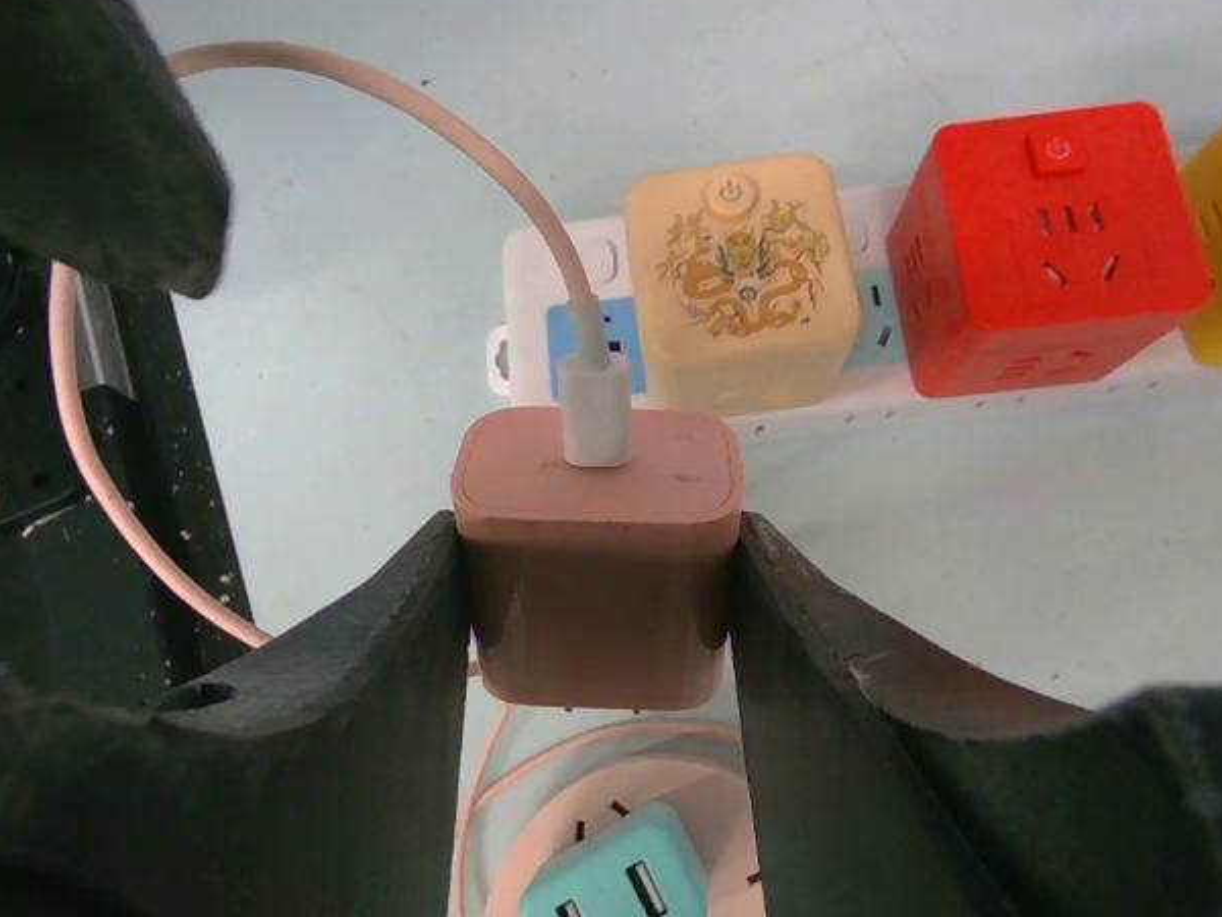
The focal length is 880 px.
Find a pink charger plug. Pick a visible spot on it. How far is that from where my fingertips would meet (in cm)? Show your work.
Where the fingertips would meet: pixel (603, 532), depth ~ 14.9 cm
Pink charger plug: pixel (595, 545), depth ~ 12.2 cm
Ahead = object depth - fingertip depth = 12.2 - 14.9 = -2.7 cm
Right of the fingertips ~ -0.1 cm
Down from the fingertips ~ -0.1 cm
Straight-line distance = sqrt(ahead**2 + right**2 + down**2) = sqrt((-2.7)**2 + (-0.1)**2 + (-0.1)**2) = 2.7 cm
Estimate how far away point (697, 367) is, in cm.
22.3
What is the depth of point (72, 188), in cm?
7.0
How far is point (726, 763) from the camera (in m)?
0.271
